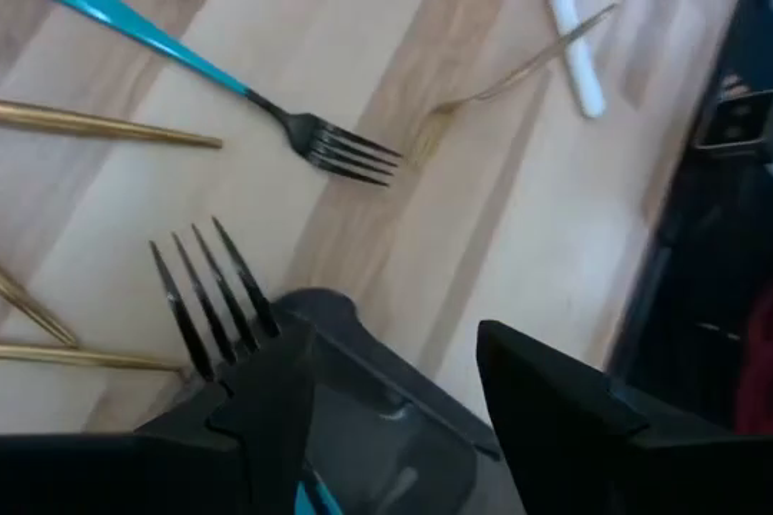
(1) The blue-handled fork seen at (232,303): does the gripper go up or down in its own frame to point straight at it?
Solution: Down
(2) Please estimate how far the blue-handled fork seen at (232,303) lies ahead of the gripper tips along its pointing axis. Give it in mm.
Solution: Approximately 95 millimeters
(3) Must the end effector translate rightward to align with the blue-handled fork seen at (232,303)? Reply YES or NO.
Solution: NO
